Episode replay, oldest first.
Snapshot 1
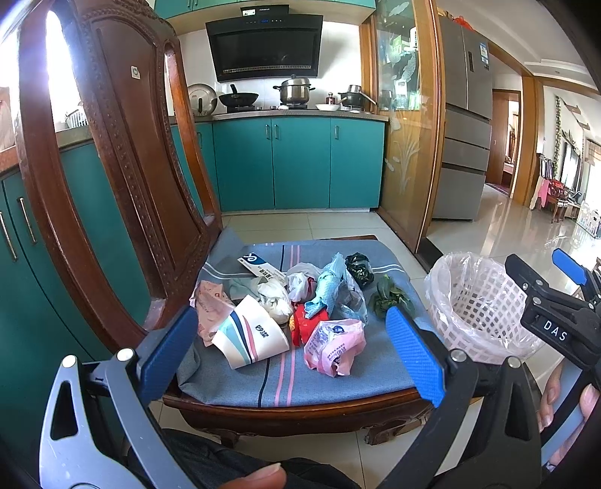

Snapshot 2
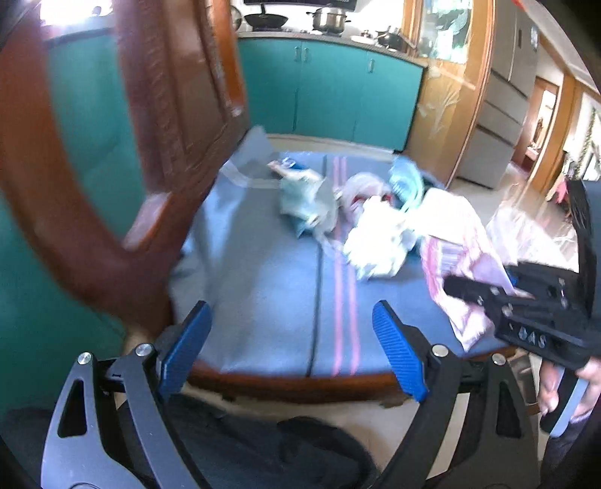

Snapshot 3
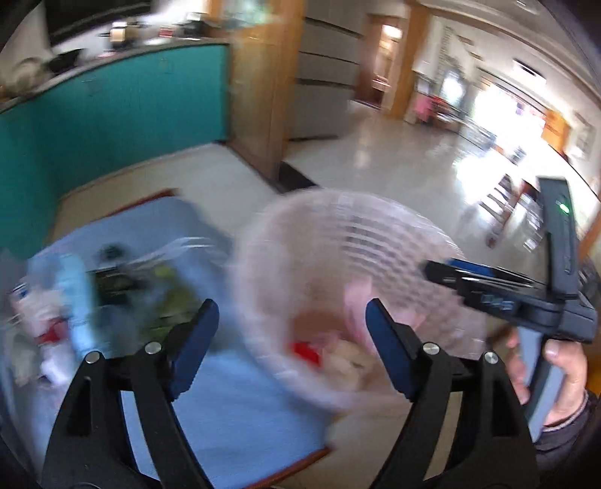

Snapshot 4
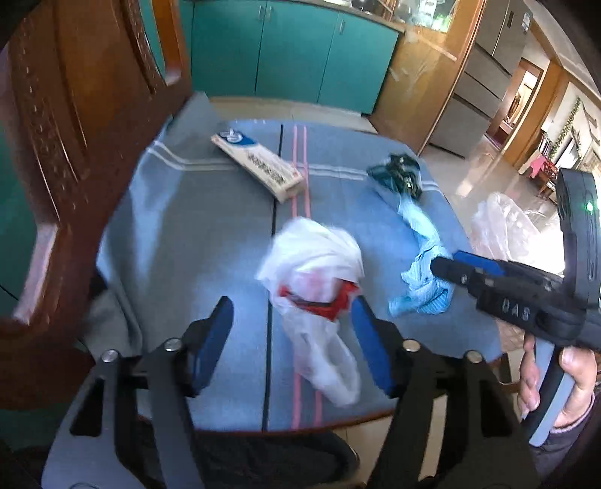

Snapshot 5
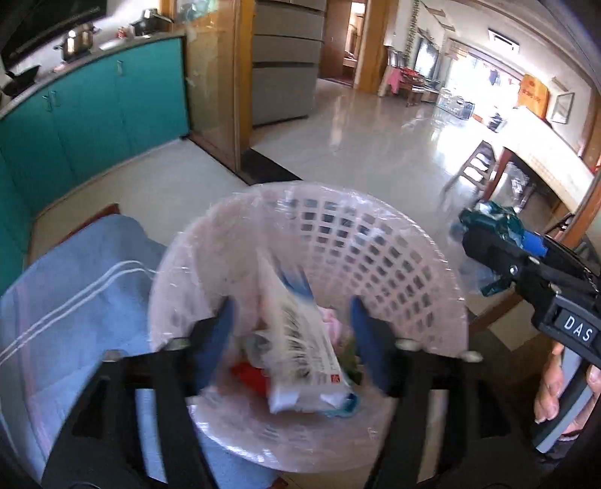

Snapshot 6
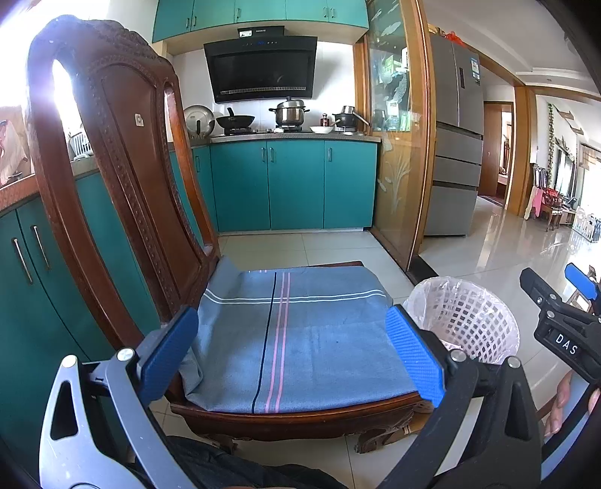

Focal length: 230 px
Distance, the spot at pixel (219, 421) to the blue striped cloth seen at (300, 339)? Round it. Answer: 21 cm
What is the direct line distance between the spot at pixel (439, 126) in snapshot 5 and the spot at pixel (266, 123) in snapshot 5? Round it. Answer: 267 cm
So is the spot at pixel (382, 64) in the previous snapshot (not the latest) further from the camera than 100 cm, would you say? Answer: yes
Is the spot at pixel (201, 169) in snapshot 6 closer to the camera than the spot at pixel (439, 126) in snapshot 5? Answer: yes
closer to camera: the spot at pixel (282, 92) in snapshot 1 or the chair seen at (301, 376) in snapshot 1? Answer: the chair seen at (301, 376) in snapshot 1
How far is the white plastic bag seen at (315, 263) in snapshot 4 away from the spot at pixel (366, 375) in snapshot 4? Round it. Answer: 10 cm
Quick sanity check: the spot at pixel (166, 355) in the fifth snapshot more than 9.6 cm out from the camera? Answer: no
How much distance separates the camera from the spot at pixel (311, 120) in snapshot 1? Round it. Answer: 143 cm
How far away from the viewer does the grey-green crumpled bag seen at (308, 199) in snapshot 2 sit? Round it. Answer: 24 cm
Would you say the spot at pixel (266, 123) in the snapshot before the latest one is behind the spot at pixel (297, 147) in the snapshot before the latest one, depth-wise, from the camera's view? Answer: yes
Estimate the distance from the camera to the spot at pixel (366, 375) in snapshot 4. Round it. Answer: 14 cm
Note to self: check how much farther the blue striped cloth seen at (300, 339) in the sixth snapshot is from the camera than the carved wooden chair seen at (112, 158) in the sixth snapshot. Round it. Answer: 18 cm
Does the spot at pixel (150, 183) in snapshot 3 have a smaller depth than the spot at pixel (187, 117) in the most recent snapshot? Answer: yes
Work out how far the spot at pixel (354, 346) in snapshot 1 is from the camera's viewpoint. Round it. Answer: 25 cm
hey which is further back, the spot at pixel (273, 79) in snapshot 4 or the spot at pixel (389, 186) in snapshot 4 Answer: the spot at pixel (273, 79) in snapshot 4
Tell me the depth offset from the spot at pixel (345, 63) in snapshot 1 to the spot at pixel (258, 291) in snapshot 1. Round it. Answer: -127 cm
